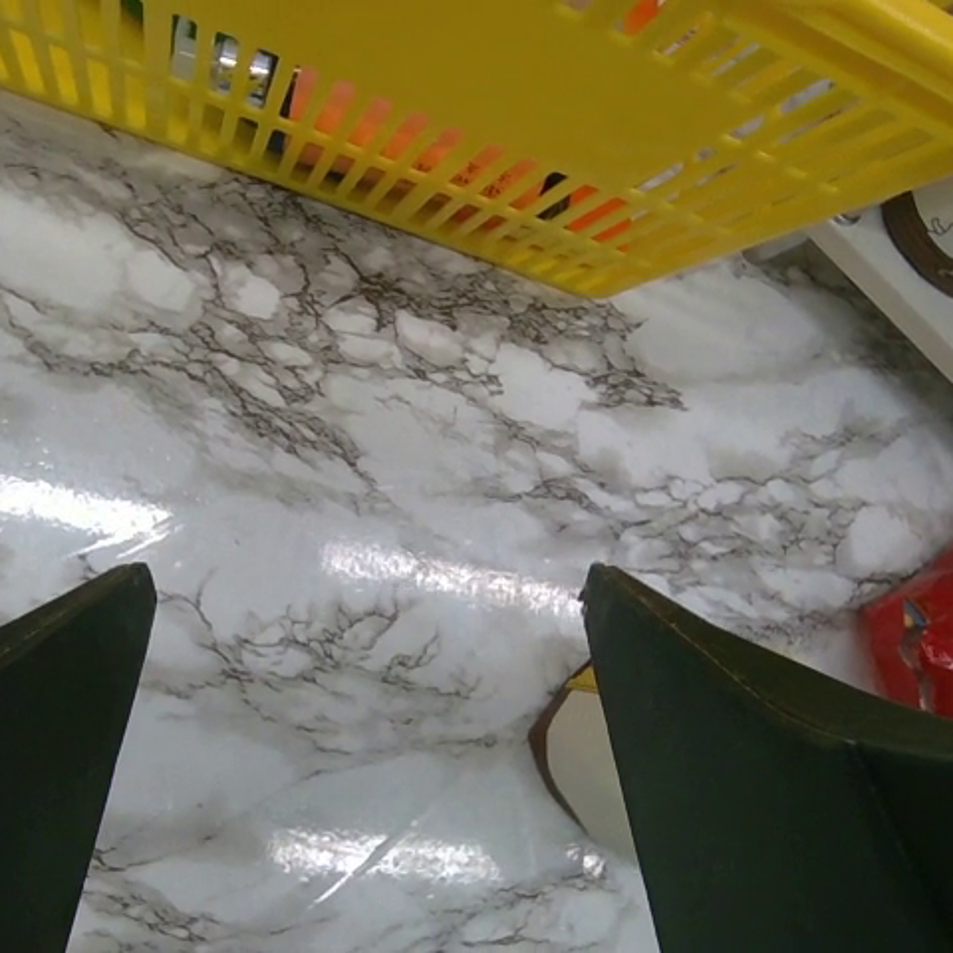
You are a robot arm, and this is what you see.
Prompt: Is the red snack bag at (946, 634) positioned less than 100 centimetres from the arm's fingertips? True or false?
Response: true

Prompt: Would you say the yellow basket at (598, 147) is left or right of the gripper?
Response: right

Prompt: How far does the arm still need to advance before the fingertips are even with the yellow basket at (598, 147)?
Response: 7.9 inches

